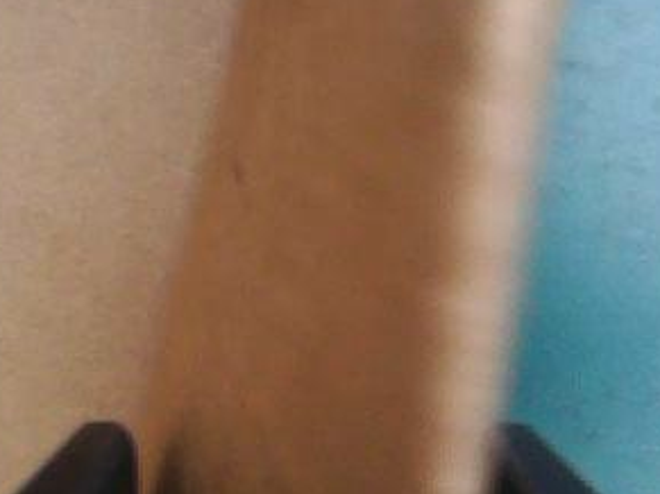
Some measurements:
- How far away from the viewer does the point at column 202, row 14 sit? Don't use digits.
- Eighteen centimetres.
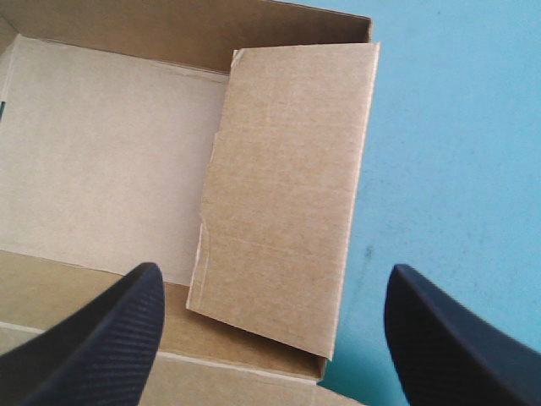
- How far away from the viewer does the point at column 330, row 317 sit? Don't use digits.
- Twenty centimetres.
